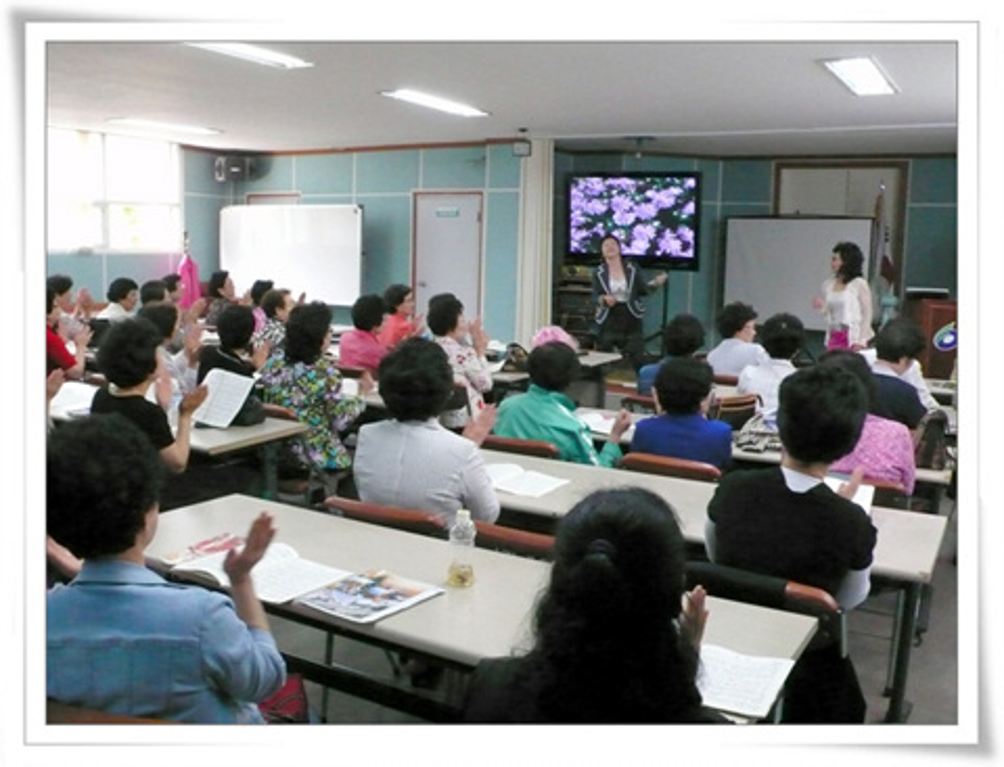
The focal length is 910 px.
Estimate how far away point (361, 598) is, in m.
1.957
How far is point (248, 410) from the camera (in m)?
3.754
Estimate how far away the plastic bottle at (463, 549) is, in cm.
225.2
